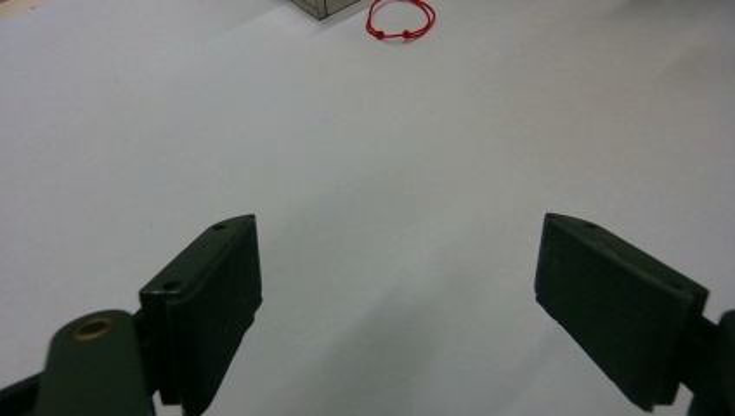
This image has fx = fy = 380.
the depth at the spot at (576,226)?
8.6 centimetres
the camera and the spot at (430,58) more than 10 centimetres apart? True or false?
true
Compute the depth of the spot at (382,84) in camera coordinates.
22.6 centimetres
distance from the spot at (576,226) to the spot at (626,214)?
10.4 centimetres
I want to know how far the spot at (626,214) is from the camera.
16.6 centimetres
